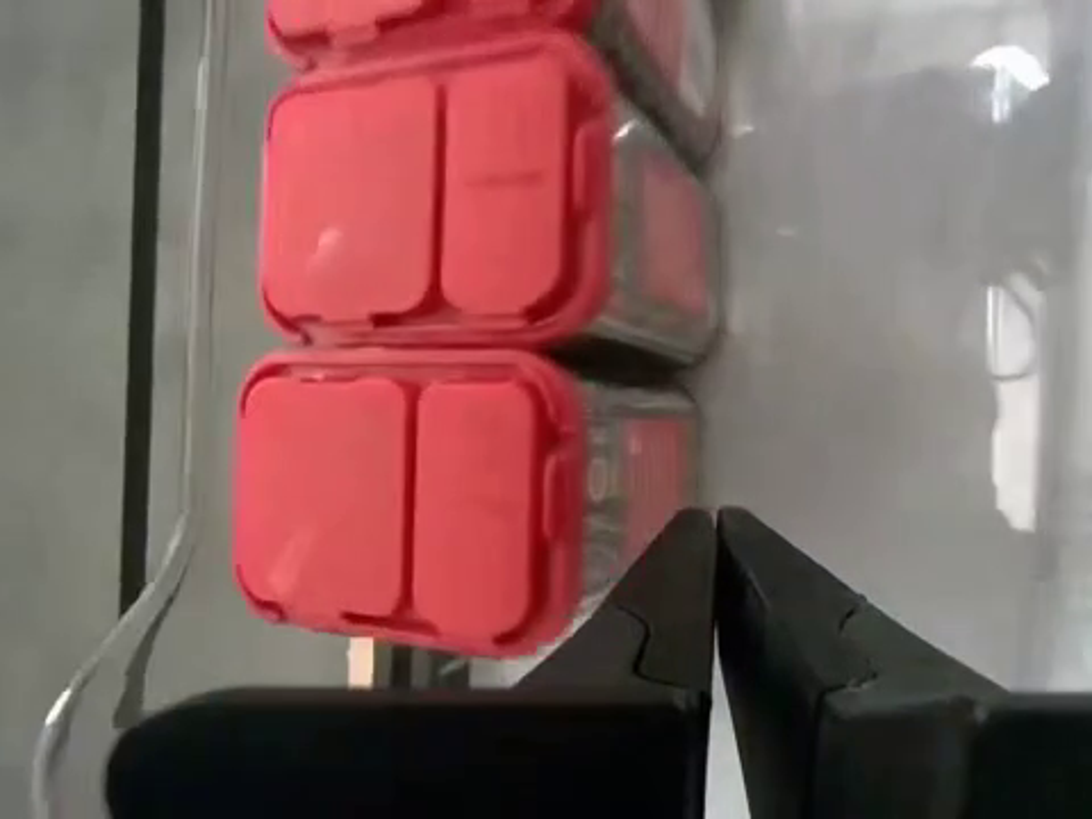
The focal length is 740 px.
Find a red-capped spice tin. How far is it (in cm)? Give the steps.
Position in the image: (467, 481)
Edges: (458, 650), (471, 350)
Apparent size = sqrt((471 - 458)**2 + (650 - 350)**2) = 300 px
True size ~ 4.6 cm
Depth = focal length * true size / apparent size = 740 * 4.6 / 300 = 11.3 cm
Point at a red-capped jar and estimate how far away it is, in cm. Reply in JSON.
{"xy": [654, 35], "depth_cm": 13.6}
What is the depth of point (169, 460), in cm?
144.3
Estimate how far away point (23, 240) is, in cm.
158.6
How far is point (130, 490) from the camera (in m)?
1.477
